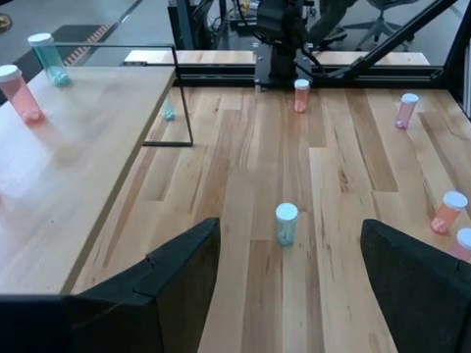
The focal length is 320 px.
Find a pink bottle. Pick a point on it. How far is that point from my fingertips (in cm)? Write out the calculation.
Where the fingertips would meet: pixel (297, 234), depth ≈ 11.0 cm
Pink bottle: pixel (5, 75), depth ≈ 34.2 cm
Ahead = object depth − fingertip depth = 34.2 − 11.0 = 23.2 cm
Right of the fingertips ≈ -29.6 cm
Down from the fingertips ≈ -13.3 cm
Straight-line distance = √(ahead² + right² + down²) = √(23.2² + (-29.6)² + (-13.3)²) = 39.9 cm
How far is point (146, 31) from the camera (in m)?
3.036
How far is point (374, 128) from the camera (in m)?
0.584
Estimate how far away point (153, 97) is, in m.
0.394
